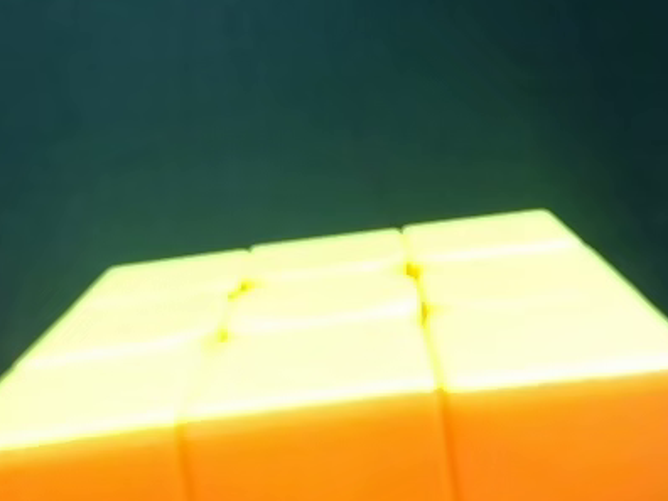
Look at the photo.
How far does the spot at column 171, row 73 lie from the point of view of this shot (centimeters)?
roughly 42.3 centimeters
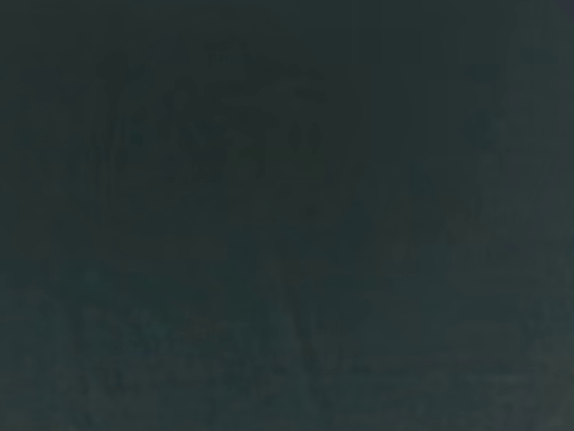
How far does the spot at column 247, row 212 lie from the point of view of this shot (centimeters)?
roughly 49.1 centimeters
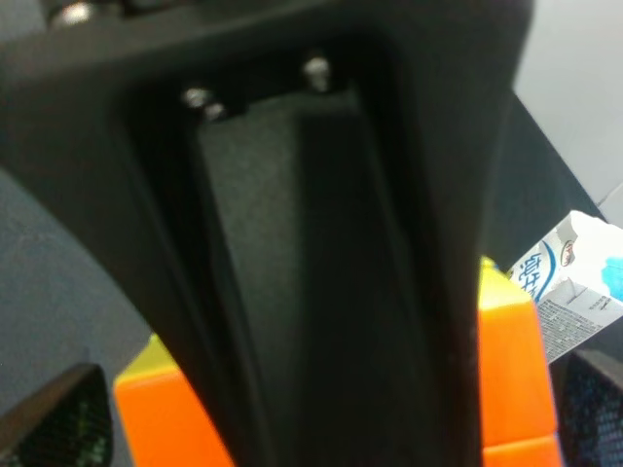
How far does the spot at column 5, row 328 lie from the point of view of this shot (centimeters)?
roughly 35.0 centimeters
